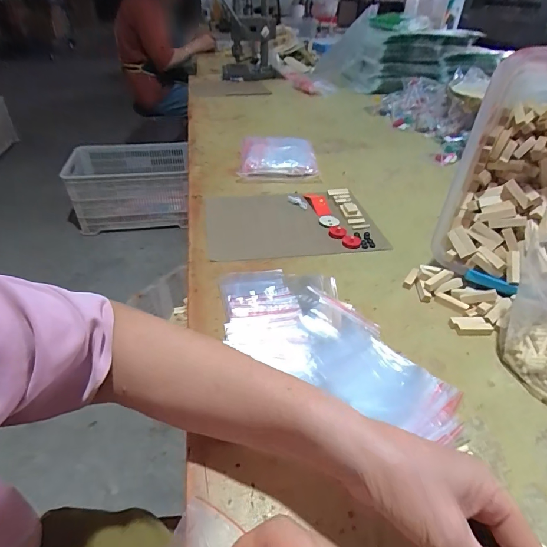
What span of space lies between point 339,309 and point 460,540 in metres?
0.282

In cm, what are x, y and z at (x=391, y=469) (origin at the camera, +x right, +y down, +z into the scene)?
(7.1, 11.8, 22.5)

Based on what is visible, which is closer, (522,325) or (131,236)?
(522,325)

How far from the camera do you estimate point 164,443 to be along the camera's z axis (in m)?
1.106

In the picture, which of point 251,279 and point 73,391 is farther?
point 251,279

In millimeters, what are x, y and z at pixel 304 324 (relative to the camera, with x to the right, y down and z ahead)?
(37, 60, 444)

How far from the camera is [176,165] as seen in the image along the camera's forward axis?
8.217 ft

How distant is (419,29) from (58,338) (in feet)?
6.430

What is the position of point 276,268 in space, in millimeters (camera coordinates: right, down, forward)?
(4, -7, 552)

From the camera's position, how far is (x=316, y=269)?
55.6 centimetres

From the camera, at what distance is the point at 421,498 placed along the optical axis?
0.707 ft

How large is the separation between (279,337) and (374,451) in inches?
8.05

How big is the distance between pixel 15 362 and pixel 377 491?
23.7 centimetres

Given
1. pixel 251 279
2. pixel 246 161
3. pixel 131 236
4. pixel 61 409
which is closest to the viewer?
pixel 61 409

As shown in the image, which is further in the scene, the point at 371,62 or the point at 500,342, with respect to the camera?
the point at 371,62

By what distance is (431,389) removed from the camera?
0.382 meters

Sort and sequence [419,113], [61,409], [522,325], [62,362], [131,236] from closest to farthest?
[62,362]
[61,409]
[522,325]
[419,113]
[131,236]

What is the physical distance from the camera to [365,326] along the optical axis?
44.9 centimetres

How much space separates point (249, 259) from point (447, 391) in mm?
320

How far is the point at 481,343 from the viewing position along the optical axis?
44.0 centimetres

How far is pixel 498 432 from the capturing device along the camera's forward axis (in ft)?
1.163

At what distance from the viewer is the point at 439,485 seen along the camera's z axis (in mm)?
219

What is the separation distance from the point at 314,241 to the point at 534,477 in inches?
15.78
